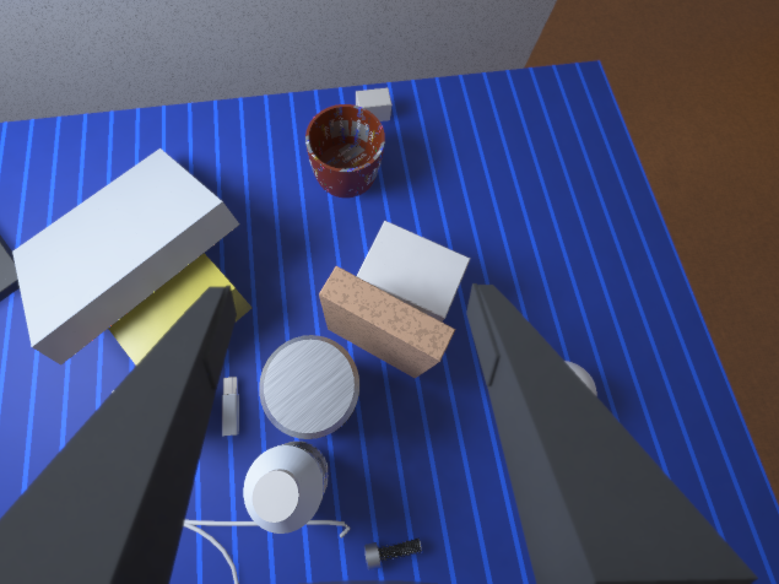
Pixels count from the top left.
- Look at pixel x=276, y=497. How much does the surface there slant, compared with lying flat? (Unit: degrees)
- Approximately 0°
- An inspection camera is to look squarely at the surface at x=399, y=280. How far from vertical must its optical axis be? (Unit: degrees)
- Approximately 0°
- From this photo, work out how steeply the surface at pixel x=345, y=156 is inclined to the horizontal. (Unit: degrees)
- Approximately 0°
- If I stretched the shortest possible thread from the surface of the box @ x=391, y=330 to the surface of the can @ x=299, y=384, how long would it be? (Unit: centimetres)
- Approximately 2 cm
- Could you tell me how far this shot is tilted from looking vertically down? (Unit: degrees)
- Approximately 16°
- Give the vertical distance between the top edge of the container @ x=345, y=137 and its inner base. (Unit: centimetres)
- Approximately 6 cm
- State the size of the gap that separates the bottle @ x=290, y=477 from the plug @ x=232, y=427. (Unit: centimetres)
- Approximately 4 cm
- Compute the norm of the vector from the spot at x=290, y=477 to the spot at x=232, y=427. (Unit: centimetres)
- Approximately 13 cm
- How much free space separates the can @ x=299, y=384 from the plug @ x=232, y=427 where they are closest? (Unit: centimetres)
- Approximately 4 cm
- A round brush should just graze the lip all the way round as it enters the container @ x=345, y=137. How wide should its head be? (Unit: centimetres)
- Approximately 7 cm
